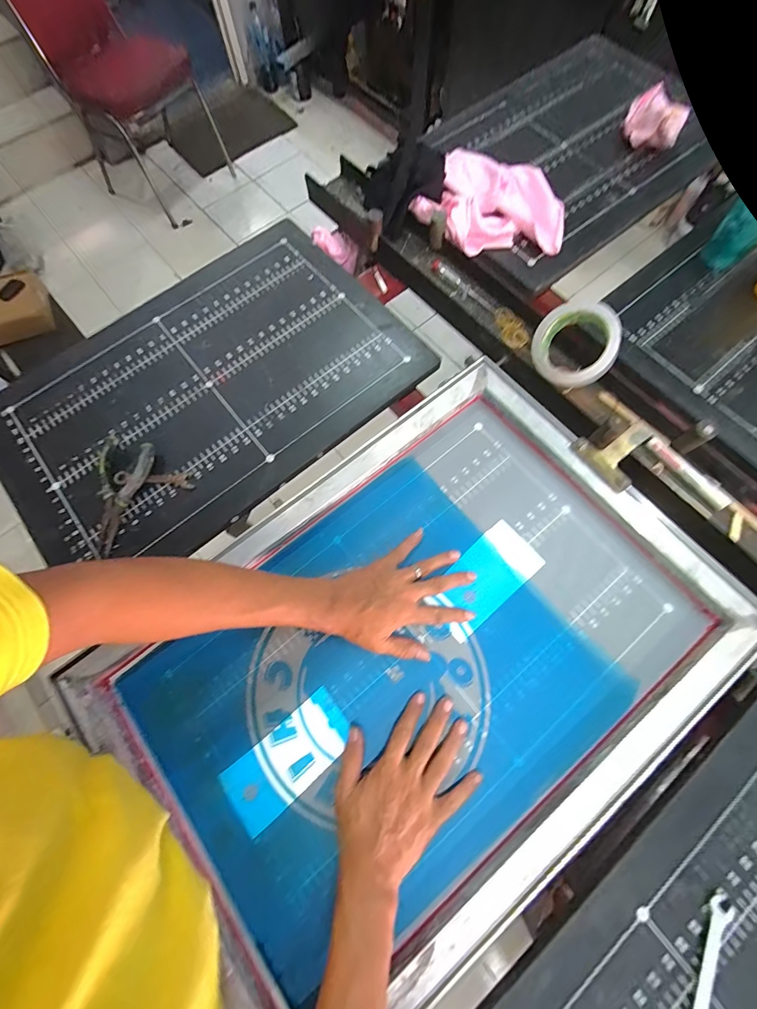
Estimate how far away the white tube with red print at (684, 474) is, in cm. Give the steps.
Edges: (649, 439), (725, 508)
Actual size: about 13.1 cm
Apparent size = sqrt((725 - 649)^2 + (508 - 439)^2) = 103 px
Focal length: about 390 px
Depth = focal length * actual size / apparent size = 390 * 13.1 / 103 = 49.6 cm
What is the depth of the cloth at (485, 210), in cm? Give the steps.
Edges: (410, 203), (563, 240)
Actual size: about 25.7 cm
Apparent size = sqrt((563 - 410)^2 + (240 - 203)^2) = 157 px
Depth = focal length * actual size / apparent size = 390 * 25.7 / 157 = 63.8 cm
